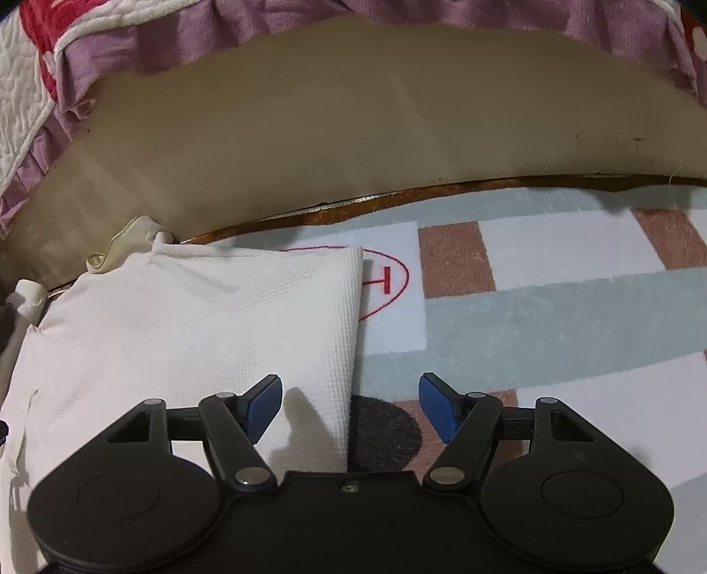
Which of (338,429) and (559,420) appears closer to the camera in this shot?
(559,420)

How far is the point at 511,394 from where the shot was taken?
141 millimetres

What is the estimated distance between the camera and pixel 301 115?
212 millimetres

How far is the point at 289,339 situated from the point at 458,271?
0.365ft

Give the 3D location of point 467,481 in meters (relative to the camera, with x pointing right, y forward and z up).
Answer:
(0.023, 0.054, -0.034)

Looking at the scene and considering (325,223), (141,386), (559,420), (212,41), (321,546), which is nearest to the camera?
(321,546)

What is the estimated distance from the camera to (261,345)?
0.199 m

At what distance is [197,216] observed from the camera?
0.300 meters

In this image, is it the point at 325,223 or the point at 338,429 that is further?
the point at 325,223

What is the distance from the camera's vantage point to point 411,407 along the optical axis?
15.4cm

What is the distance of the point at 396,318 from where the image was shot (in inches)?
7.38

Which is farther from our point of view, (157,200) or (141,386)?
(157,200)

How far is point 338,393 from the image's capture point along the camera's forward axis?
0.521 ft

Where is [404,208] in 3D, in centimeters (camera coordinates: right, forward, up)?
(4.3, 24.6, 7.6)

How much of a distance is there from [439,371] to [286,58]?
0.223 m

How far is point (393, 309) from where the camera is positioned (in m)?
0.192

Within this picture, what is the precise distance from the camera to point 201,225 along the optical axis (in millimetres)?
309

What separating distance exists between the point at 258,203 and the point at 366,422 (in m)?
0.217

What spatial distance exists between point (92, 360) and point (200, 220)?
0.182 metres

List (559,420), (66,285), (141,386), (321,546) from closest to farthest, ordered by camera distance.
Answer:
(321,546) → (559,420) → (141,386) → (66,285)

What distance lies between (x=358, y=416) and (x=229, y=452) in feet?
0.339

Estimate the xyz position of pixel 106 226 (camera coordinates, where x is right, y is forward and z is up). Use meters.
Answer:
(-0.307, 0.324, 0.101)

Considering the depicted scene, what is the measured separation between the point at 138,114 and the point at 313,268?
0.712 feet
